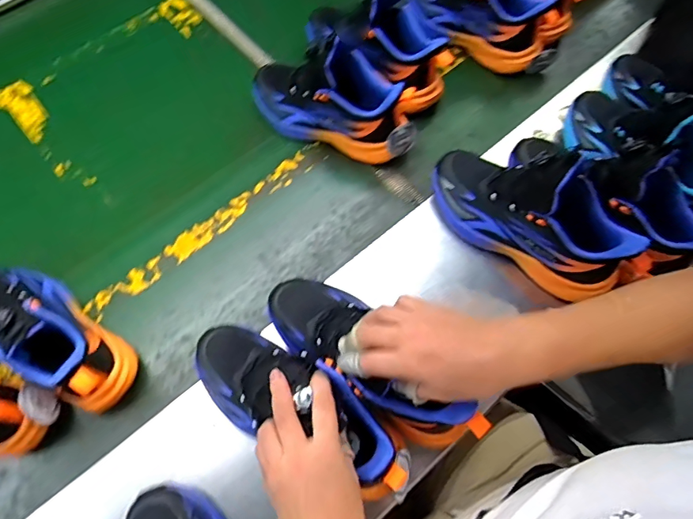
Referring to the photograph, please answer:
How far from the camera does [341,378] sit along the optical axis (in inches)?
16.40

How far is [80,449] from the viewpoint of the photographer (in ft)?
1.720

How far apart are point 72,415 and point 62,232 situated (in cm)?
25.3

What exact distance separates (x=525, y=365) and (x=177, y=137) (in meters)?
0.604

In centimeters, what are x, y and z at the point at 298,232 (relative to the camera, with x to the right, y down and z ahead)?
(-6.5, -3.6, 62.4)

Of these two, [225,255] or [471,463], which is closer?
[471,463]

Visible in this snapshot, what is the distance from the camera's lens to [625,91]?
24.95 inches

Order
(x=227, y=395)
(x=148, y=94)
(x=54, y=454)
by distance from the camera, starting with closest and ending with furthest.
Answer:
(x=227, y=395) → (x=54, y=454) → (x=148, y=94)

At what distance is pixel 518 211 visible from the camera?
50.9 centimetres

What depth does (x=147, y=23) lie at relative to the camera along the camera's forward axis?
809mm

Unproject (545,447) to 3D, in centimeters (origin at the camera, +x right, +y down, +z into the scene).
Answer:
(21.9, 20.7, 50.5)

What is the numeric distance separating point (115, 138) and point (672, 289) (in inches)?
28.91

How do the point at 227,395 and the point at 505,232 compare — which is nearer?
the point at 227,395

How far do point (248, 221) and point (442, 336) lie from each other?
0.357m

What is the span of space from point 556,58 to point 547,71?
2.3 centimetres

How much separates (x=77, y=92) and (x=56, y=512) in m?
0.778

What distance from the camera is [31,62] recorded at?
0.847m

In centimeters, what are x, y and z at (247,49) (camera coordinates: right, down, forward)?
(-16.8, -35.5, 77.5)

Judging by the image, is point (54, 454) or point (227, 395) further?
point (54, 454)

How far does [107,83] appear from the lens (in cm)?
75.4

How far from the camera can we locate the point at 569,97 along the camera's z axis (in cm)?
71.5

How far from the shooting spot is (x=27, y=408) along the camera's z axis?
0.482 meters

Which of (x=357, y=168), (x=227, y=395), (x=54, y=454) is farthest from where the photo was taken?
(x=357, y=168)
